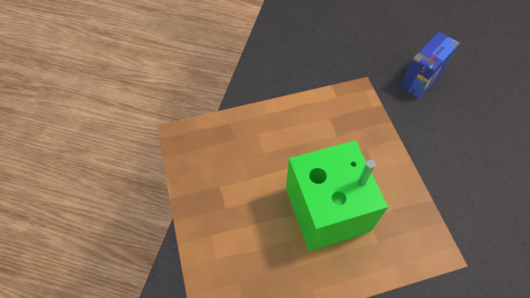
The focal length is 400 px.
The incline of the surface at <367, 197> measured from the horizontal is 0 deg.
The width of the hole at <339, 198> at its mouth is 1.5 cm.
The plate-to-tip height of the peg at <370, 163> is 4.2 cm.
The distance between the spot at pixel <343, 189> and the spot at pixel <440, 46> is 26.2 cm.
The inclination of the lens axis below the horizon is 60 deg.
